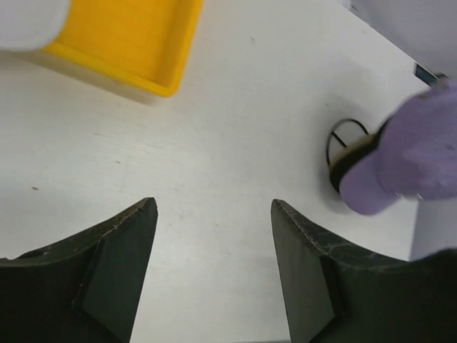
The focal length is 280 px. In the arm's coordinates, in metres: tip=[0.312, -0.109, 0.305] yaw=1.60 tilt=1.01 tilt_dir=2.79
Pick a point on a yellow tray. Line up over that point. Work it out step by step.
Yellow tray: at (132, 41)
Spot straight below the gripper: (117, 189)
Error right in the picture ≈ 0.015 m
Error up in the picture ≈ 0.212 m
Picture right, in the arm's axes = (cos(yaw), sin(yaw)) = (cos(1.60), sin(1.60)) = (-0.029, 1.000)
Picture up, in the arm's axes = (-sin(yaw), cos(yaw)) = (-1.000, -0.029)
Move = error right × picture right + error up × picture up = 0.015 × (-0.029, 1.000) + 0.212 × (-1.000, -0.029) = (-0.212, 0.009) m
New position = tip + move = (0.312, -0.109) + (-0.212, 0.009) = (0.100, -0.100) m
Length of the move = √((-0.212)² + 0.009²) = 0.212 m
Lined up before the move (within 0.02 m)? 0.212 ≥ 0.02, so no
